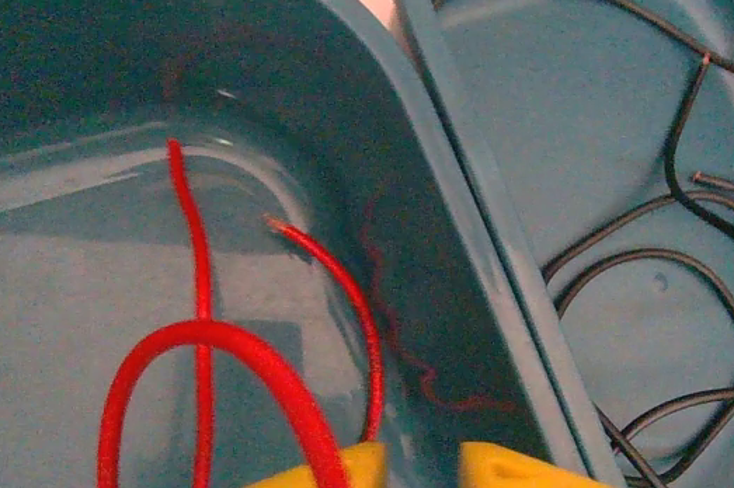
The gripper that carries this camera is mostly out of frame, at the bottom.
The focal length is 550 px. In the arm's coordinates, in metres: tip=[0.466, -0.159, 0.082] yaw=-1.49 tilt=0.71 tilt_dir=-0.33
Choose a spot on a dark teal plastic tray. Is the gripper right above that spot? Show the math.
Dark teal plastic tray: pixel (114, 42)
Where the gripper would land: (355, 437)
Error right in the picture ≈ -0.057 m
Error up in the picture ≈ 0.082 m
Picture right, in the arm's axes = (cos(yaw), sin(yaw)) = (cos(-1.49), sin(-1.49)) = (0.081, -0.997)
Picture up, in the arm's axes = (-sin(yaw), cos(yaw)) = (0.997, 0.081)
Move = error right × picture right + error up × picture up = -0.057 × (0.081, -0.997) + 0.082 × (0.997, 0.081) = (0.077, 0.063) m
Target = tip + move = (0.466, -0.159) + (0.077, 0.063) = (0.543, -0.096) m
Length of the move = √(0.077² + 0.063²) = 0.099 m
Lined up (within 0.02 m)? 0.099 ≥ 0.02, so no
